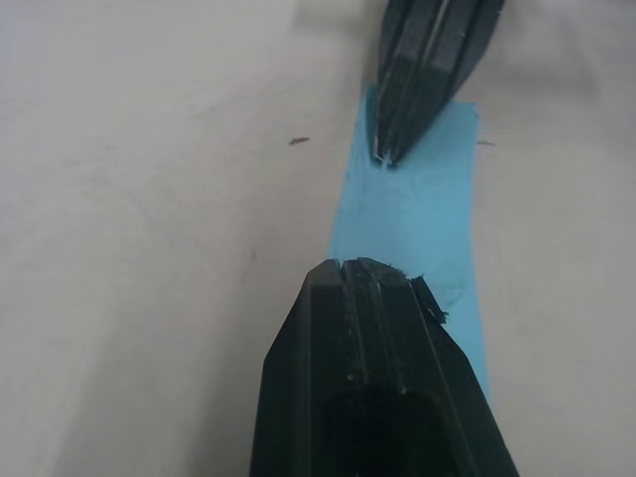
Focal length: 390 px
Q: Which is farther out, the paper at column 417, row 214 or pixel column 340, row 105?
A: pixel column 340, row 105
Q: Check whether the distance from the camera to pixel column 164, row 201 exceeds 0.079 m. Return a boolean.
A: true
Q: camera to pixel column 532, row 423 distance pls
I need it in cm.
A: 8.9 cm
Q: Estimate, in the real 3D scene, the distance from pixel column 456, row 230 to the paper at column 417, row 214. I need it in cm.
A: 1.2 cm
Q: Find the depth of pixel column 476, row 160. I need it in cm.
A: 12.4 cm
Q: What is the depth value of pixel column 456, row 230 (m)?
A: 0.111 m
